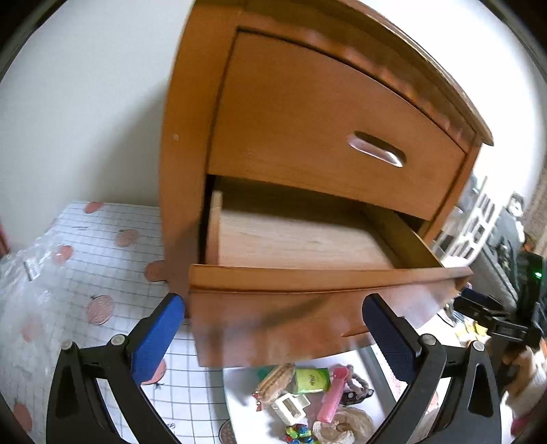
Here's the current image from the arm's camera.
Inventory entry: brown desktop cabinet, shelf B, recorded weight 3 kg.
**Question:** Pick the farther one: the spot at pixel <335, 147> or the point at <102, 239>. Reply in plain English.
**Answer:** Looks like the point at <102, 239>.

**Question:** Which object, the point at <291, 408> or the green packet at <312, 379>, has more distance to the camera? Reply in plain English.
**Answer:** The green packet is further.

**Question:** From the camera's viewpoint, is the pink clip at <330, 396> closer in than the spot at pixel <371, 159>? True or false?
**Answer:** false

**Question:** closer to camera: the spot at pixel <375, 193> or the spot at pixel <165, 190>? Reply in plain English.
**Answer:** Looks like the spot at pixel <165, 190>.

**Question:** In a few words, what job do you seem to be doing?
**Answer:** Probably putting small items in a drawer.

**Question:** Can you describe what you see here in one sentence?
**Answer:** A brown wooden cabinet with an open drawer stands on a printed cloth, with a handful of small colourful items in front of it and another gripper off to the right.

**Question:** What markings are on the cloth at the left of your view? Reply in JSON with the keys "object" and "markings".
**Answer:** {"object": "cloth", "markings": "dark writing-like print with scattered reddish-brown round spots on a white background"}

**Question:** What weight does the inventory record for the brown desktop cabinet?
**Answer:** The inventory records its weight as 3 kg.

